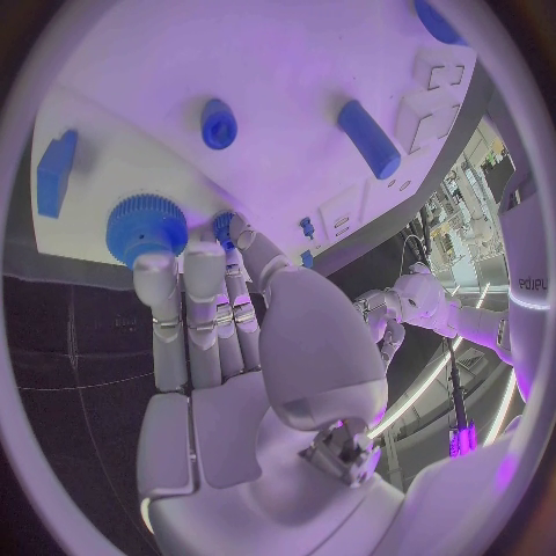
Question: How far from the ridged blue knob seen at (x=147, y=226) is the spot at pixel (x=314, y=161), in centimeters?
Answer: About 11.7 cm.

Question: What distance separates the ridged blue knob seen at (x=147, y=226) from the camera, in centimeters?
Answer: It's about 7.7 cm away.

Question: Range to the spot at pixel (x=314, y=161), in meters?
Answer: Looks like 0.097 m.

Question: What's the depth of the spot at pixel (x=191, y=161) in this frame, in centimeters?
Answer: Estimated at 6.3 cm.

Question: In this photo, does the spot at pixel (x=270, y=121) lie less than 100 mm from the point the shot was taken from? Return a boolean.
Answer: true

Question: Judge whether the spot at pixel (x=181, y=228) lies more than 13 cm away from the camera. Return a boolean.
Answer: false

